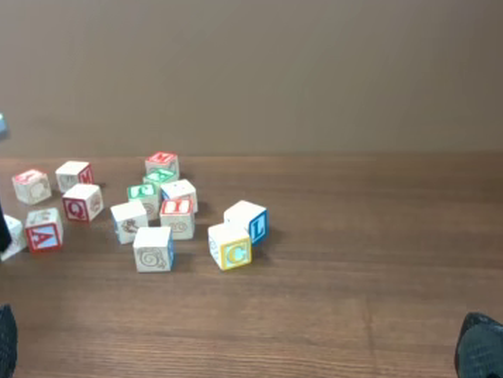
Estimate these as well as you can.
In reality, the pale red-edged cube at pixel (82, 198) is 1.6 in wide.
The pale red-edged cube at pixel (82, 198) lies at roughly 19.2 in from the camera.
